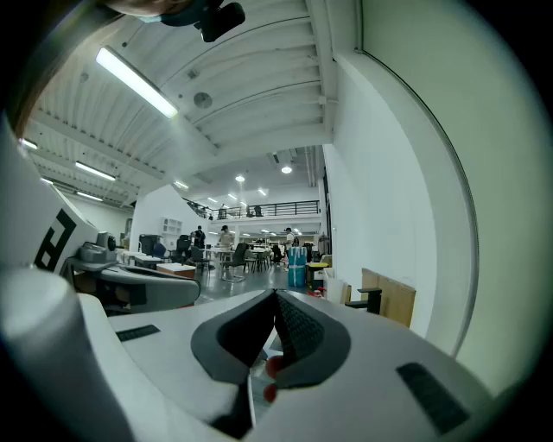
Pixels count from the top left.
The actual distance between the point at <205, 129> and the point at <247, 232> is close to 4.64 m.
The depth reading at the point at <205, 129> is 1.71 m.
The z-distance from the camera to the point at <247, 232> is 5.92 m.
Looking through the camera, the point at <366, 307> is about 0.43 m away.
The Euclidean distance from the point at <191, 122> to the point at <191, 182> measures 4.91 m.
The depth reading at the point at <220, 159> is 2.18 m.
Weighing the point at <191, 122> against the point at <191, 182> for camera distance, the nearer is the point at <191, 122>.
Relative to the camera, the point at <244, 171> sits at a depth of 5.74 m.
